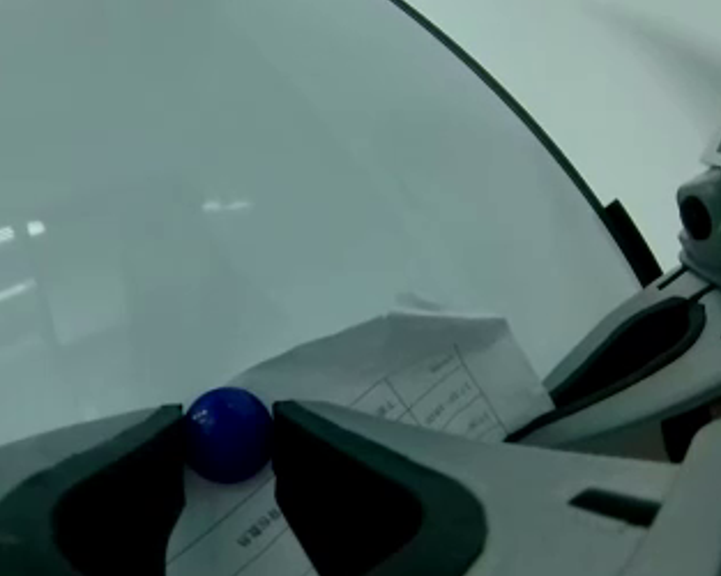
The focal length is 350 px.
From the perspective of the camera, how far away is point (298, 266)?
0.143m

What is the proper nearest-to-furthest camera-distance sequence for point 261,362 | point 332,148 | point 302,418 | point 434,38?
point 302,418
point 261,362
point 332,148
point 434,38

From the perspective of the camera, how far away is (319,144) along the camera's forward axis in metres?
0.179

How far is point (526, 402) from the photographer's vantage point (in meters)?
0.178

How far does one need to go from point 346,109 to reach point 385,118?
0.029 m

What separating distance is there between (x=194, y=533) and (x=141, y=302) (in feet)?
0.256

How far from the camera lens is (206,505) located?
0.305ft

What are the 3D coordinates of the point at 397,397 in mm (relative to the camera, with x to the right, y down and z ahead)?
(16, 43, 145)

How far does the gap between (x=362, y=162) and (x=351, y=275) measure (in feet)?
0.236

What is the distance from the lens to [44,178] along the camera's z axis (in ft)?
0.315

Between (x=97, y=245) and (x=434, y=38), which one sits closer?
(x=97, y=245)

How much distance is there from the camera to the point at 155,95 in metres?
0.139

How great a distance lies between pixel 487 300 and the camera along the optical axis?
194 millimetres

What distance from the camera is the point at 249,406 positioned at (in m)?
0.106

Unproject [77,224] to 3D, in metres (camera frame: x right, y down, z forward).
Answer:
(-0.104, -0.022, 0.099)

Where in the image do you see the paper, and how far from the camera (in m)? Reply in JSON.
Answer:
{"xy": [427, 376], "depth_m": 0.153}

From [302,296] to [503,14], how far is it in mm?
413

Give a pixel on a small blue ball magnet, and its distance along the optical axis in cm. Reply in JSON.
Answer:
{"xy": [224, 434], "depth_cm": 10.0}

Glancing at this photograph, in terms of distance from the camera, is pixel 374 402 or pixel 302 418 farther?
pixel 374 402
